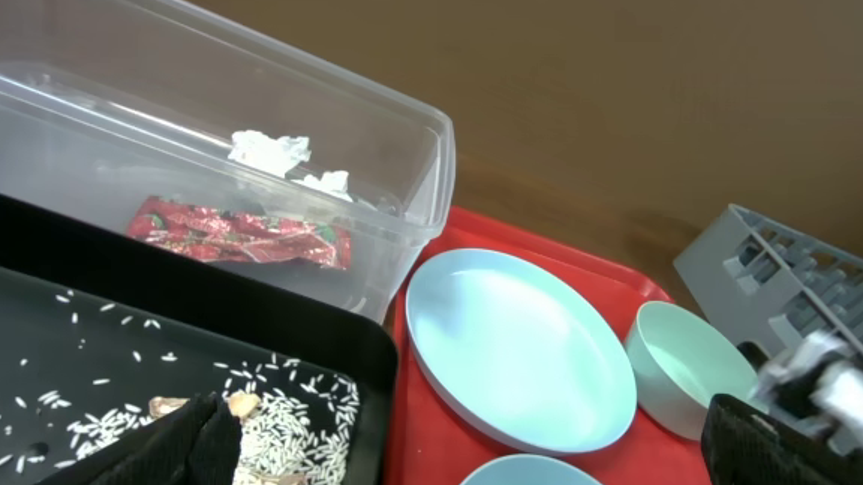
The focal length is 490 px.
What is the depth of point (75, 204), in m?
0.245
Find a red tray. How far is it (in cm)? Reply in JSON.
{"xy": [647, 466], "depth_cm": 33.3}
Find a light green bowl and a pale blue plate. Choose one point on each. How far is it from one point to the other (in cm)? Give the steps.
Light green bowl: pixel (688, 364), depth ≈ 43.2 cm
Pale blue plate: pixel (522, 358), depth ≈ 36.2 cm
Offset across the image ≈ 15.8 cm
Depth offset = 43.2 - 36.2 = 7.0 cm
Distance = √(offset across the image² + depth offset²) = √(15.8² + 7.0²) = 17.3 cm
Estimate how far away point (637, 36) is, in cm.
53.8
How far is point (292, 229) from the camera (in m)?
0.254
